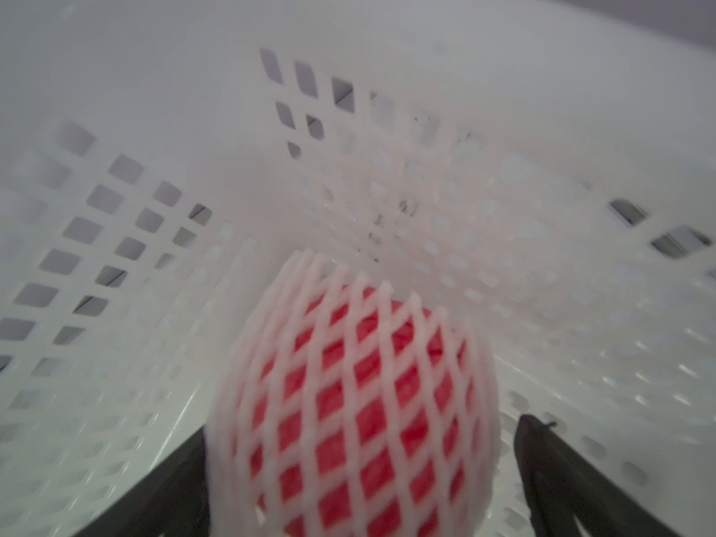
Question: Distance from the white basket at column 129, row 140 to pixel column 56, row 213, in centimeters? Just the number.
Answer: 2.7

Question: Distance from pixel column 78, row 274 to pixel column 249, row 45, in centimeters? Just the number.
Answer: 8.3

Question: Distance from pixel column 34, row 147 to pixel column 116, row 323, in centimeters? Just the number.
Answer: 5.9

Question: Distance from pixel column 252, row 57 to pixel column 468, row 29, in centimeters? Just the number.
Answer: 5.5

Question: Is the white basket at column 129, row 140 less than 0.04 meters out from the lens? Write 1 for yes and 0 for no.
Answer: 0

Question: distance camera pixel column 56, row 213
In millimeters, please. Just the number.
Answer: 86

